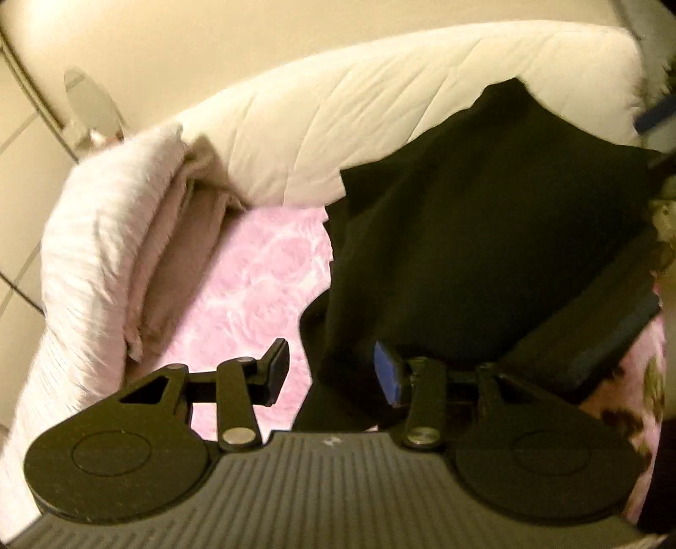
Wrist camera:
[request] Kindly provide the distance between the black garment at (486,237) and the pink rose-pattern blanket at (262,270). In cm, please. A rough figure will do. Digits only.
[reply] 47
[request] Compared with the black garment at (486,237), is the spot at (469,68) closer to the camera? Return a boolean.
[reply] false
[request] How much more remote from the camera is the spot at (353,242) than the spot at (390,479) in cm? A rough figure will do. Digits only.
[reply] 21
[request] Depth of the spot at (250,184) from the viewer in cm? A rough figure will do. Digits only.
[reply] 69
